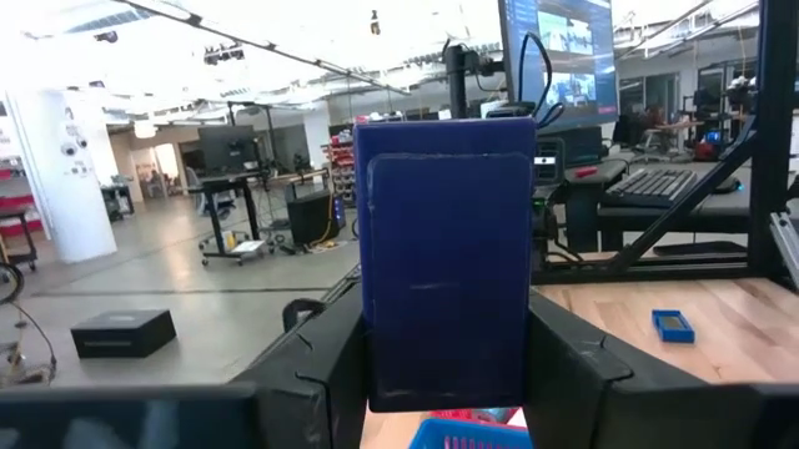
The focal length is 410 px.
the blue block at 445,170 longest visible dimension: 6.1 cm
